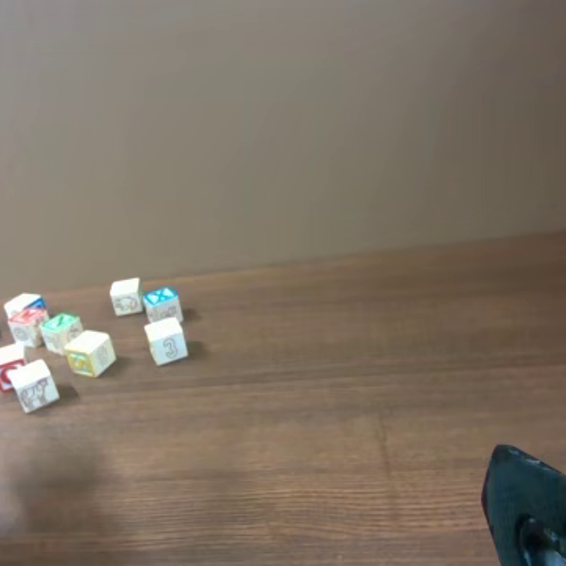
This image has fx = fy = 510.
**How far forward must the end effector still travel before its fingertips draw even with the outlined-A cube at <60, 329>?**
About 365 mm, forward only.

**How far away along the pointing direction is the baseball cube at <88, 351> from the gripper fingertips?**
About 319 mm.

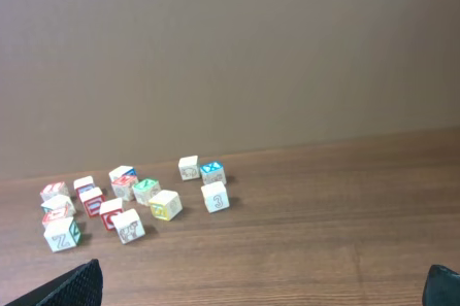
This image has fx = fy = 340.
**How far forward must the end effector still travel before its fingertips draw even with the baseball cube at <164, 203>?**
About 319 mm, forward only.

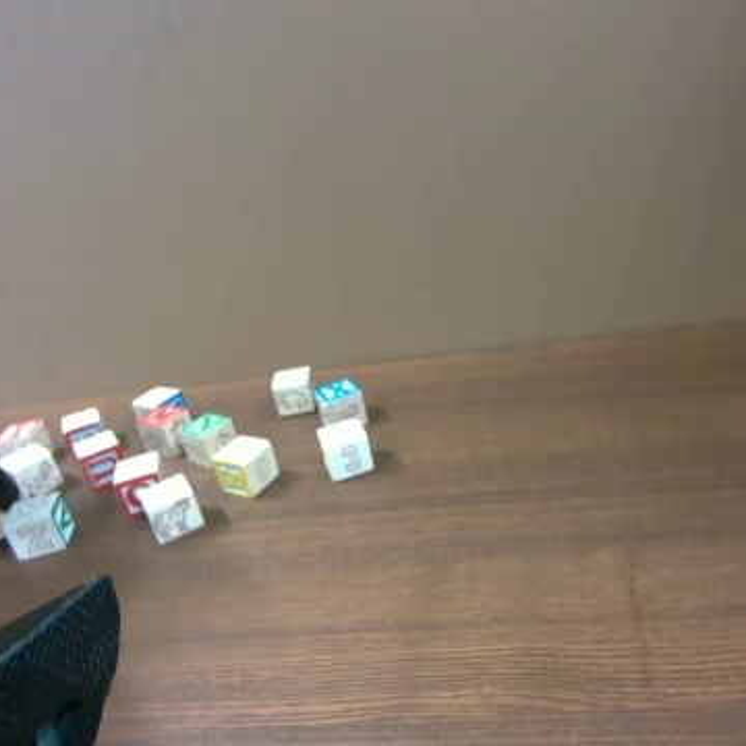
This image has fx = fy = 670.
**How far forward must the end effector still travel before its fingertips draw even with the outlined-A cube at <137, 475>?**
About 314 mm, forward only.

